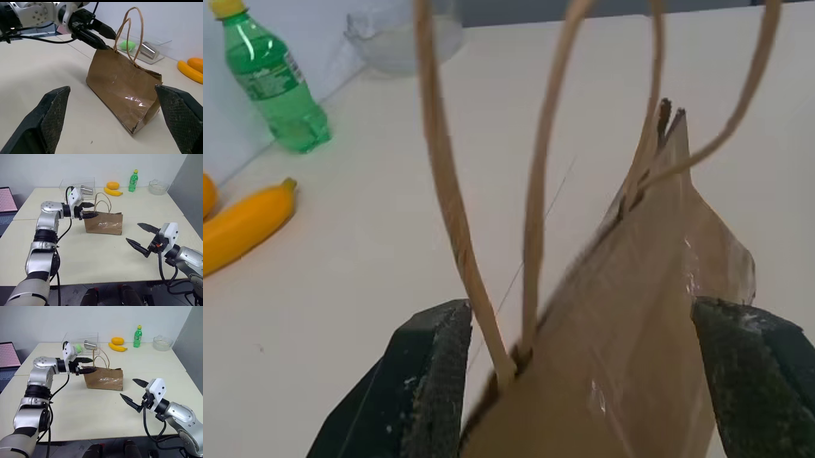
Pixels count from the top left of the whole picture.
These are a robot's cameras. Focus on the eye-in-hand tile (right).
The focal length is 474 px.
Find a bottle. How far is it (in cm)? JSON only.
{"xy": [272, 83], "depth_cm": 48.2}
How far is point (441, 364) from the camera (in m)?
0.076
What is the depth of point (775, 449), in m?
0.069
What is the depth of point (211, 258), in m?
0.403
